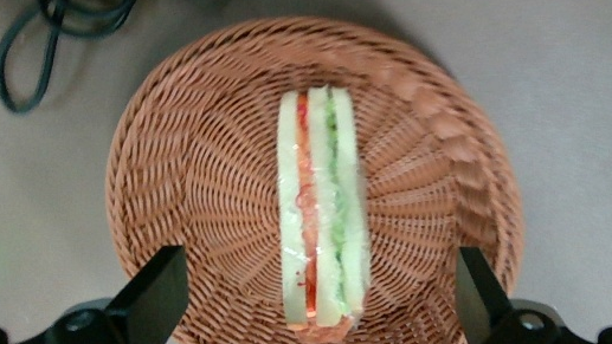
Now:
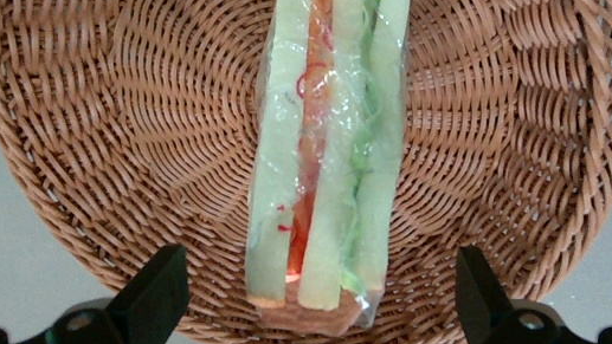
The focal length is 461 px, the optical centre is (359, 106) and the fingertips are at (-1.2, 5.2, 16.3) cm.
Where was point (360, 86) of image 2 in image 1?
[332, 194]
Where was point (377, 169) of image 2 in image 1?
[348, 240]
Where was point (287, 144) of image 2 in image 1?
[295, 237]
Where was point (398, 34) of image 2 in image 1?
[351, 157]
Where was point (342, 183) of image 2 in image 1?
[329, 252]
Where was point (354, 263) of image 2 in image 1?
[343, 297]
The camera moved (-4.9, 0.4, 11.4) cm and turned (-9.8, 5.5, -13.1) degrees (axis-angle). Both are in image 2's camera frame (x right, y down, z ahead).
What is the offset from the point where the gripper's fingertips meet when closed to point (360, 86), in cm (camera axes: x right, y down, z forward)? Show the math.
Same point in image 1: (332, 194)
Lens distortion: small
Without the rotation = (332, 194) rotated by (9.8, -5.5, 13.1) degrees = (278, 102)
Shift in x = 278 - 360 = -82 px
Pixels from centre = 278 - 359 = -81 px
Depth = (focal length * move right - pixels from centre * move ahead) / shift = (461 * (-4.9) - (-81) * 11.4) / (-82) = (-2258.9 - (-923.4)) / (-82) = -1335.5 / (-82) = 16.3 cm
Right of the camera = (x - centre x) * depth / focal length = (360 - 359) * 16.3 / 461 = 0.0 cm
Down from the camera = (y - centre y) * depth / focal length = (86 - 106) * 16.3 / 461 = -0.7 cm
Offset = (right, down, depth) - fingertips = (0.0, -0.7, 16.3) - (-1.2, 5.2, 16.3) = (1.2, -5.9, 0.0) cm
Between the fingers? no
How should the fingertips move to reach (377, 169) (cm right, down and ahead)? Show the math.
Same point in image 1: (348, 240)
Lens distortion: small
Without the rotation = (348, 240) rotated by (9.8, -5.5, 13.1) degrees = (284, 148)
Shift in x = 284 - 377 = -93 px
Pixels from centre = 284 - 359 = -75 px
Depth = (focal length * move right - pixels from centre * move ahead) / shift = (461 * (-4.9) - (-75) * 11.4) / (-93) = (-2258.9 - (-855)) / (-93) = -1403.9 / (-93) = 15.1 cm
Right of the camera = (x - centre x) * depth / focal length = (377 - 359) * 15.1 / 461 = 0.6 cm
Down from the camera = (y - centre y) * depth / focal length = (169 - 106) * 15.1 / 461 = 2.1 cm
Offset = (right, down, depth) - fingertips = (0.6, 2.1, 15.1) - (-1.2, 5.2, 16.3) = (1.8, -3.1, -1.2) cm
Between the fingers? no
